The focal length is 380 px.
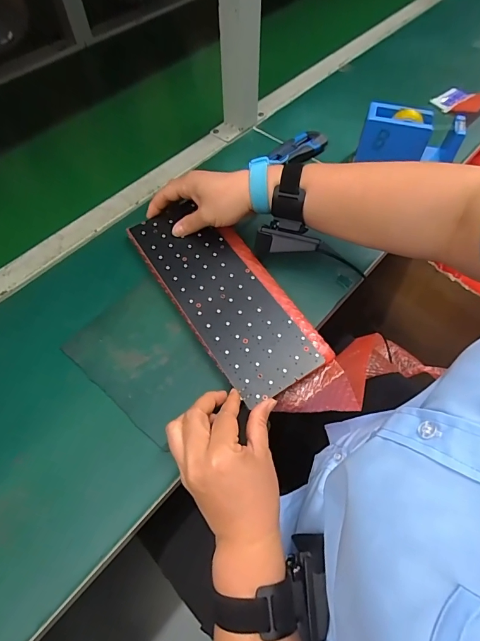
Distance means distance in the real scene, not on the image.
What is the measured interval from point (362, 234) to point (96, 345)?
1.039 feet

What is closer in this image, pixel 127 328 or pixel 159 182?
pixel 127 328

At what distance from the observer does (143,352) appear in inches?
16.21

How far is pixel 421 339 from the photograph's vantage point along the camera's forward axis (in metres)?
0.765

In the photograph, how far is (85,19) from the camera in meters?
0.761

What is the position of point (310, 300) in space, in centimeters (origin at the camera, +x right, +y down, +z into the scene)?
(8.4, -2.4, 45.3)

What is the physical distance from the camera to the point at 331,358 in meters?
0.400

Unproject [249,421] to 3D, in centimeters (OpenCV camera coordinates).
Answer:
(0.9, 9.4, 35.3)

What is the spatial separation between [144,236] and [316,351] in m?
0.257

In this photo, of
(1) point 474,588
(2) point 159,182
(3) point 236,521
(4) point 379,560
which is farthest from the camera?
(2) point 159,182

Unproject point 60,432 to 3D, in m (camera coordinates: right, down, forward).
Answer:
(-0.176, 0.110, 0.372)

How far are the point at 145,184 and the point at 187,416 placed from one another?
1.220 feet

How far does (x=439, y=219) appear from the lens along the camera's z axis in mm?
366

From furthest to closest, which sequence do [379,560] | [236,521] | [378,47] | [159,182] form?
[378,47], [159,182], [236,521], [379,560]

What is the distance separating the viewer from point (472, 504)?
19.4cm

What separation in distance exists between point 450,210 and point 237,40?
1.271 feet

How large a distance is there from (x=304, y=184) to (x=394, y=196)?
92 millimetres

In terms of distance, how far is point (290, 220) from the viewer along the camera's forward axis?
1.440 feet

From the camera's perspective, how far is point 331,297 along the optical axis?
45.5 centimetres

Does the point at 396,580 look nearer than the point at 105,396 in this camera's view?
Yes

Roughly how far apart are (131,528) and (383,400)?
1.253 ft

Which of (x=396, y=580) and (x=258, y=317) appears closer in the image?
(x=396, y=580)

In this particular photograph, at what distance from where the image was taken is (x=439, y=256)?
1.284 feet
